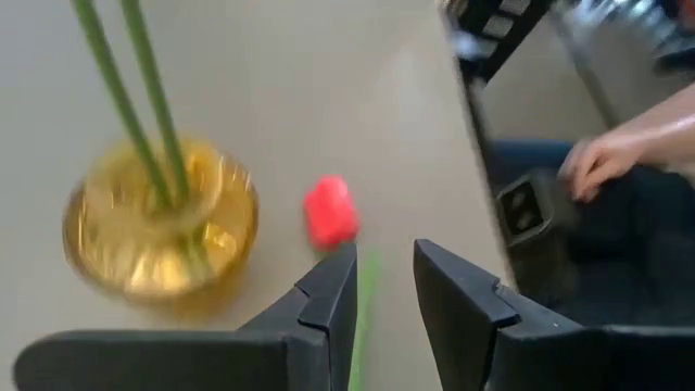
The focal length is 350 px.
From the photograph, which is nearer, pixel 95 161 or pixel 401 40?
pixel 95 161

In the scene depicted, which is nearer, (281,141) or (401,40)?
(281,141)

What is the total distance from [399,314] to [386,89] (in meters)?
0.213

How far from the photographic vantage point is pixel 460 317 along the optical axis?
0.233 ft

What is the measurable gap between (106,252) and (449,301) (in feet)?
0.409

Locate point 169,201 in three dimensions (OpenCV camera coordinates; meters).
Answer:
(-0.068, 0.001, 0.132)

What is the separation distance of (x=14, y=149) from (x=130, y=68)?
9.6 cm

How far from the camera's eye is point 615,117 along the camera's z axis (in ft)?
6.722

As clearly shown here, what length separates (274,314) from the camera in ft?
0.204

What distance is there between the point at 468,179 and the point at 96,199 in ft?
0.908

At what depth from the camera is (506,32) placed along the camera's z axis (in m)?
0.585

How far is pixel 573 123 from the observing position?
1893 millimetres

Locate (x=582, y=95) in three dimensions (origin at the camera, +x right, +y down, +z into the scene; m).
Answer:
(1.380, -0.618, 2.069)

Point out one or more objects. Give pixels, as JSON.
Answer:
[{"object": "stem", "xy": [364, 316]}]

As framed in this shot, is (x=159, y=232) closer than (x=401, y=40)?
Yes

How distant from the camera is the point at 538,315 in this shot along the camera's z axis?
0.061 metres

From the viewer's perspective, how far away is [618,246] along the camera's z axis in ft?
1.749

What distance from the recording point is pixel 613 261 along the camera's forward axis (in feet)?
1.748
